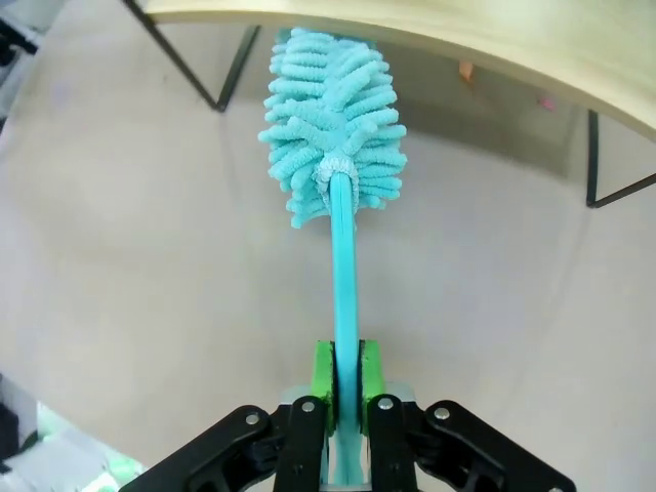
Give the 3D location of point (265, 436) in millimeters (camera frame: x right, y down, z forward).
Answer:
(-18, 53, 99)

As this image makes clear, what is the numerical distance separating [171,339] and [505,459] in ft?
1.101

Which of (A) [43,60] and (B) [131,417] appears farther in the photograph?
(A) [43,60]

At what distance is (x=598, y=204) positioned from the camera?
29.3 centimetres

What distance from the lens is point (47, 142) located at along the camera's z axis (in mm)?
382

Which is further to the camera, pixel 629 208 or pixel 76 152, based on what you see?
pixel 76 152

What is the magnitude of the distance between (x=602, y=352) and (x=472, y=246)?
0.623 ft

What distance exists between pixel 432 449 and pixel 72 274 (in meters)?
0.423

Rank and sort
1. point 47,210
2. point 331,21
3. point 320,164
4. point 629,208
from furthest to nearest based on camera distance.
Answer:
1. point 47,210
2. point 629,208
3. point 331,21
4. point 320,164

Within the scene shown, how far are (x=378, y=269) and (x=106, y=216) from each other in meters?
0.300

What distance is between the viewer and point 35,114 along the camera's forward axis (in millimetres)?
391

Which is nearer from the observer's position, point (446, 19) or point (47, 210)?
point (446, 19)

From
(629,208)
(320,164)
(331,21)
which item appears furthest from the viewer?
(629,208)

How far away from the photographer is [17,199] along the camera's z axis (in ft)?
1.250

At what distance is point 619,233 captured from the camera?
1.003ft

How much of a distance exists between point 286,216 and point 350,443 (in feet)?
0.799

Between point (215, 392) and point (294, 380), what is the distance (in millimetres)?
81

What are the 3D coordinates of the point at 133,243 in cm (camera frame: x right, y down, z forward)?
(-20.4, -1.1, 35.5)

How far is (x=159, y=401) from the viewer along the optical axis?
1.115 ft

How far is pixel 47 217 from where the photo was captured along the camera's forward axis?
1.218 ft

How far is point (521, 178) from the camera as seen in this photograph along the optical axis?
0.322 m

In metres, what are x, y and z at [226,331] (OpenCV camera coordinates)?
(-0.096, 0.074, 0.340)

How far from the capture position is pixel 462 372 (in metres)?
0.316
